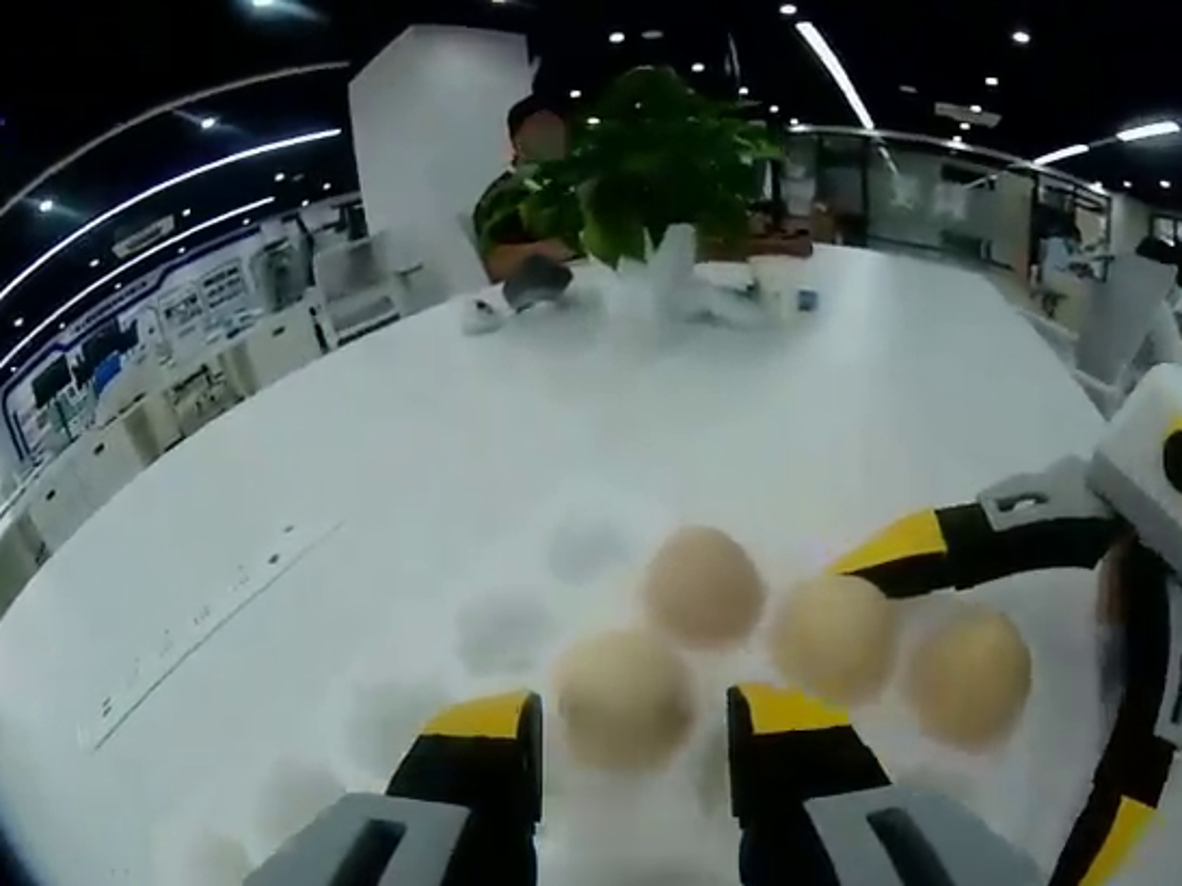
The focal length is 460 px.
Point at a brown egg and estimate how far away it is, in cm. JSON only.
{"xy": [703, 588], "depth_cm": 14.6}
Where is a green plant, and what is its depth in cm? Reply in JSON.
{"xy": [670, 156], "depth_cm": 40.5}
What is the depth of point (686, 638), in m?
0.15
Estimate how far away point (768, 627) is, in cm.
14.3
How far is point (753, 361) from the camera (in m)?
0.43
